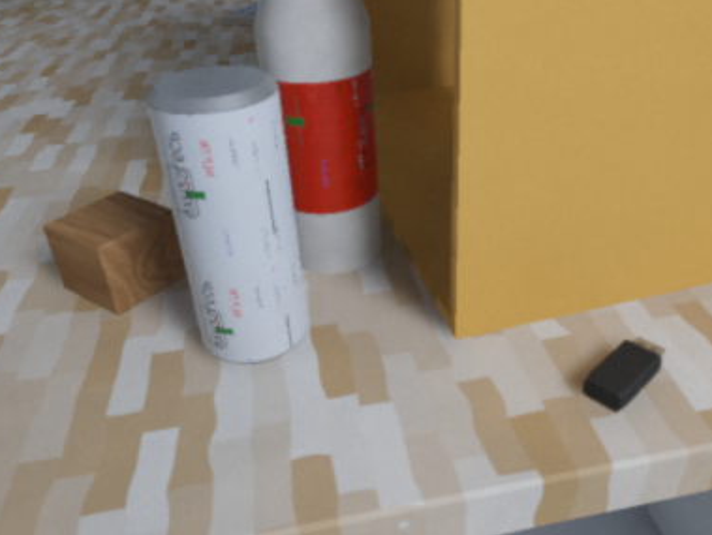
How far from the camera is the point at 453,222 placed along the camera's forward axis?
295 millimetres

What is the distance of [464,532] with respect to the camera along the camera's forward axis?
26.3cm

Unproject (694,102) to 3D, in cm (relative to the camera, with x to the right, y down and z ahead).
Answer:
(15.4, -7.6, 28.5)

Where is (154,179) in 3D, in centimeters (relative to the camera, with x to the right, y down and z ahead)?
(-15.6, -6.9, 51.1)

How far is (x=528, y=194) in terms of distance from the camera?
0.954 ft

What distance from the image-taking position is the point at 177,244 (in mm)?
380

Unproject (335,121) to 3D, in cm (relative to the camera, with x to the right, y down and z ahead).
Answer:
(-1.1, -7.6, 33.4)

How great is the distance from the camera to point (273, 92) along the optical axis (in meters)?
0.264

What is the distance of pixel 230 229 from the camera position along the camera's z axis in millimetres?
277

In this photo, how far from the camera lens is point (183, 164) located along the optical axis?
263 millimetres

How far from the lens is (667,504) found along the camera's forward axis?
1200mm

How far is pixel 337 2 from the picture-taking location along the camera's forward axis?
30.9 cm
